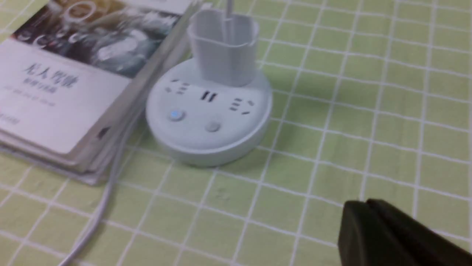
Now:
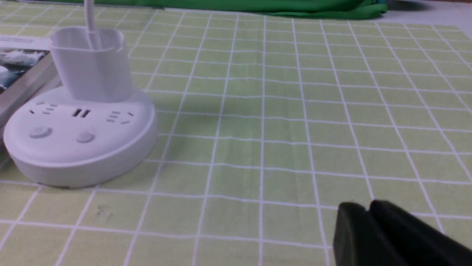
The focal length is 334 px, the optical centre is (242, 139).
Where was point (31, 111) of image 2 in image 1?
[168, 90]
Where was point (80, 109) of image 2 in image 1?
[208, 92]
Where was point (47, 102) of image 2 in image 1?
[180, 80]
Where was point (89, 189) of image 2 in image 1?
[211, 169]
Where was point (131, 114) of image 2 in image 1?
[251, 104]
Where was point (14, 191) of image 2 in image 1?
[155, 160]
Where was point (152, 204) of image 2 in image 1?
[261, 194]
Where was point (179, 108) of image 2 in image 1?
[292, 88]
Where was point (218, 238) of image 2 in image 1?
[315, 240]
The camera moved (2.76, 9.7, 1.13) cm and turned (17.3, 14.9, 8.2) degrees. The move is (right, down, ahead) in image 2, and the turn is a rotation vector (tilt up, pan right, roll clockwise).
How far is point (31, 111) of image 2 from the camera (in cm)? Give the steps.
In image 1: (168, 90)
Lens distortion: small
Without the rotation = (168, 90) rotated by (-17.3, -14.9, -8.2) degrees = (68, 211)
Parallax in y = 211 - 111 = 100 px
Pixels from centre = 211 - 139 = 72 px
Depth = (focal length * move down - pixels from centre * move ahead) / parallax = (334 * 9.7 - 72 * 1.13) / 100 = (3239.8 - 81.36) / 100 = 3158.44 / 100 = 31.6 cm
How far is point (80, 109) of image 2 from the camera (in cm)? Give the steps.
In image 1: (208, 92)
Lens distortion: small
Without the rotation = (208, 92) rotated by (-17.3, -14.9, -8.2) degrees = (115, 207)
Parallax in y = 207 - 109 = 98 px
Pixels from centre = 207 - 139 = 68 px
Depth = (focal length * move down - pixels from centre * move ahead) / parallax = (334 * 9.7 - 68 * 1.13) / 98 = (3239.8 - 76.84) / 98 = 3162.96 / 98 = 32.3 cm
